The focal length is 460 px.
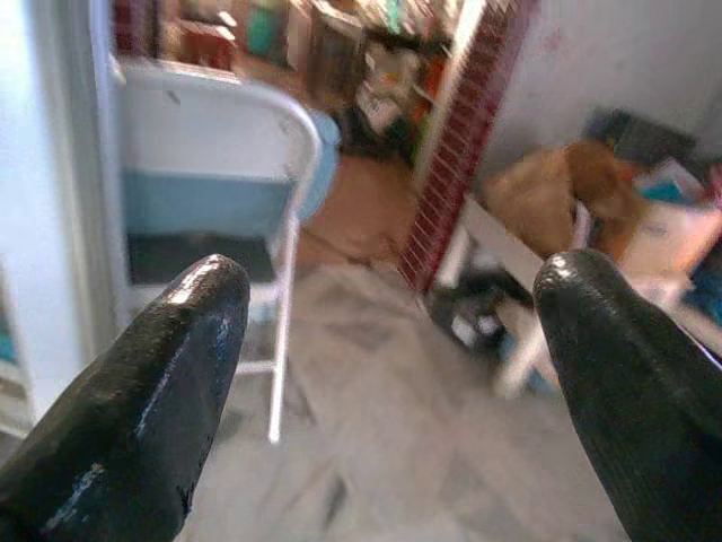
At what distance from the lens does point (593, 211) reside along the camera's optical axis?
101.9 cm

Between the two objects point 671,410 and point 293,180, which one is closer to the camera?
point 671,410

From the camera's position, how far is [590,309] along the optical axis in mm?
82

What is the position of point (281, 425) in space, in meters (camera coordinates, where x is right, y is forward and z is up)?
(-0.171, 1.007, -0.351)

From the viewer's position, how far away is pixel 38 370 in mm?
541

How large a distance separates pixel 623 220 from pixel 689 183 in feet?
0.911

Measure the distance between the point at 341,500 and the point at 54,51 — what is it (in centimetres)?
84.5

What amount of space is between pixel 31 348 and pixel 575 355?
23.88 inches

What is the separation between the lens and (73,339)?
0.562 m

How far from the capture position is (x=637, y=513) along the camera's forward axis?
0.069 metres

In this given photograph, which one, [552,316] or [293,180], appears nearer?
[552,316]

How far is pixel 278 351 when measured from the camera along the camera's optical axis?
91.1 cm

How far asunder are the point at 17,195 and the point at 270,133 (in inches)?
13.17

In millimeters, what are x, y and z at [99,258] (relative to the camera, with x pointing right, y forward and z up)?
(-302, 532, 9)

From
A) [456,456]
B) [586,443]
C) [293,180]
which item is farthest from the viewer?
[456,456]

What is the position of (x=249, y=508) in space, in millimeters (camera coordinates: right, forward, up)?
(-203, 848, -451)

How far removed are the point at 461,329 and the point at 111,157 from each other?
1.073 metres

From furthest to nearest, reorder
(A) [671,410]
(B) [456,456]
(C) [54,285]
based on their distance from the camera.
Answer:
(B) [456,456], (C) [54,285], (A) [671,410]

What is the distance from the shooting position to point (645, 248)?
3.496 feet

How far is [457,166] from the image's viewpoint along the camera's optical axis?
135.9 centimetres

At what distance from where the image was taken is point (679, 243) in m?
1.087

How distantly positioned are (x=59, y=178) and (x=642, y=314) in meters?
0.540

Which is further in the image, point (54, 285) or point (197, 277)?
point (54, 285)
